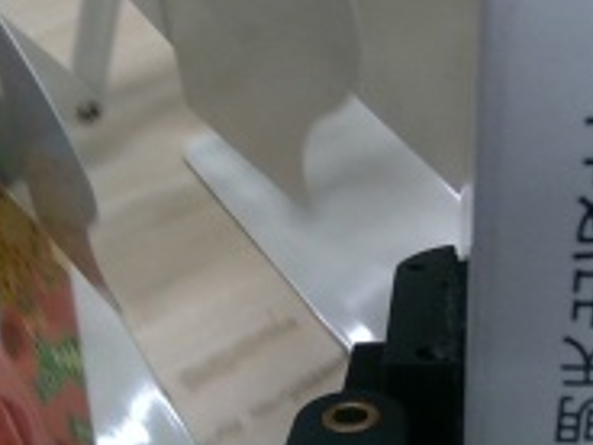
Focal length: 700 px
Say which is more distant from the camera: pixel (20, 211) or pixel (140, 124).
pixel (140, 124)
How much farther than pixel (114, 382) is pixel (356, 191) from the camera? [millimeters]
49
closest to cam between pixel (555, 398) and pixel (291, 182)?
pixel (555, 398)
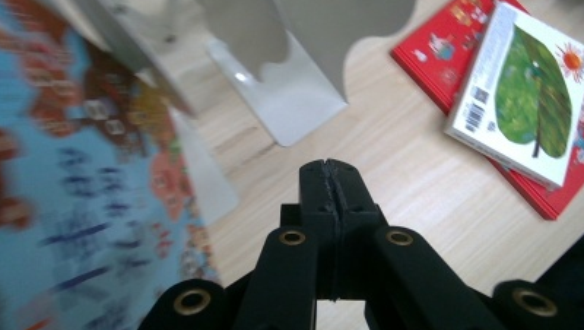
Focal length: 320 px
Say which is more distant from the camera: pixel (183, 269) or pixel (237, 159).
pixel (237, 159)
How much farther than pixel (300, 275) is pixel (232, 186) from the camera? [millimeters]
237
